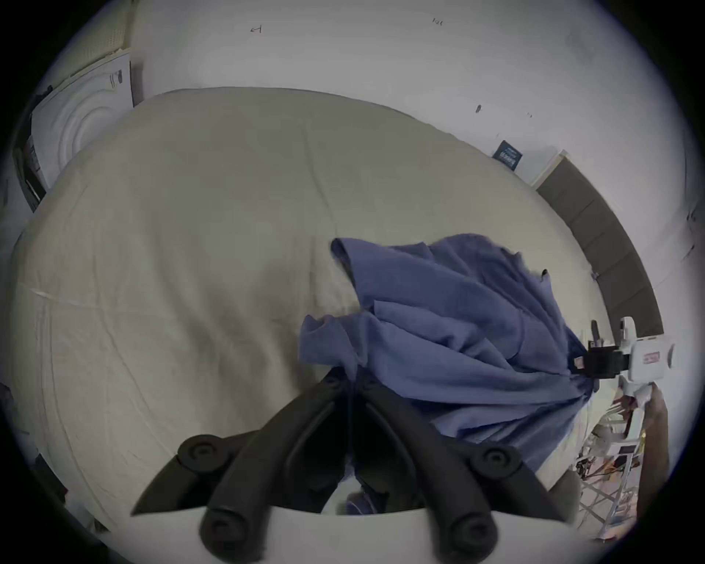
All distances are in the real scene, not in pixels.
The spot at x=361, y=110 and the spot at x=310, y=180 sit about 480 mm from each other.
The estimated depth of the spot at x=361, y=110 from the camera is 487 mm.
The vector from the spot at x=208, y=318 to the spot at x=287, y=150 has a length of 248 mm.
